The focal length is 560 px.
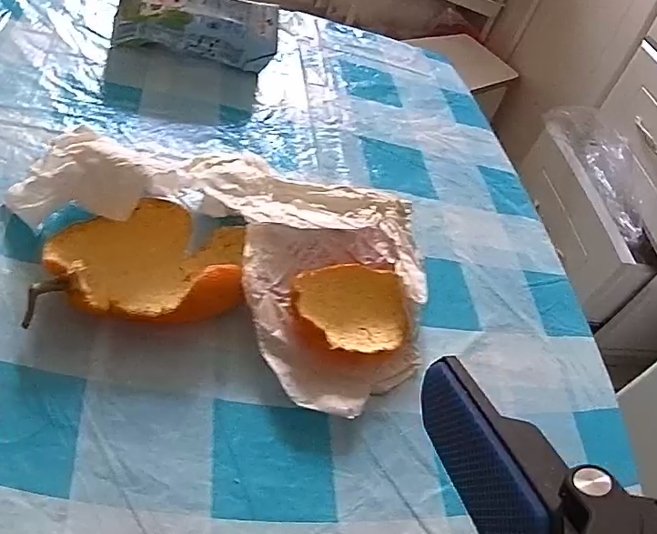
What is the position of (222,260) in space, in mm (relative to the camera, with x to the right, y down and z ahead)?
(-54, -3, 283)

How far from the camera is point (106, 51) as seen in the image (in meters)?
0.37

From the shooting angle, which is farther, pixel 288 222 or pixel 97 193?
pixel 288 222

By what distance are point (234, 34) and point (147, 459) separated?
1.001ft

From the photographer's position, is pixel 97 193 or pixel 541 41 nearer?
pixel 97 193

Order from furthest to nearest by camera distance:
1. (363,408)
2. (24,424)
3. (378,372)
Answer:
(378,372)
(363,408)
(24,424)

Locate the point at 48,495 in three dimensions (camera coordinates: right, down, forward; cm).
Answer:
(-10.1, 9.1, 18.3)

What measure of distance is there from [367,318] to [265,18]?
0.24m

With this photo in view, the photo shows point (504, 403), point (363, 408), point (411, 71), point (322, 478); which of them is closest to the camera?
point (322, 478)

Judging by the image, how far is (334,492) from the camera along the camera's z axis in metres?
0.23

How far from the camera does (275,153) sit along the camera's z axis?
37.1cm

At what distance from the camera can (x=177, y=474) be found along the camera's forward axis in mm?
213

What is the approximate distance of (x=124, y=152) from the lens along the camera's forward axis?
0.25m

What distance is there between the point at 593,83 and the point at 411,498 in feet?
3.14

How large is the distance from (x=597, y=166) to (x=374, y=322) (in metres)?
0.72

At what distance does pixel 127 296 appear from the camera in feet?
0.79

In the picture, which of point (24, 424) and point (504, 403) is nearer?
point (24, 424)

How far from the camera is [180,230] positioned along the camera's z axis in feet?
0.89

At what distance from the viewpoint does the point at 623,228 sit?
0.80 meters

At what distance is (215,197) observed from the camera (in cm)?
27.9

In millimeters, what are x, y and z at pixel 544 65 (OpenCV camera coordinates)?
(484, -411, 1092)

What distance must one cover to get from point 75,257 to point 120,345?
0.04 meters

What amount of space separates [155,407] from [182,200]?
108 millimetres
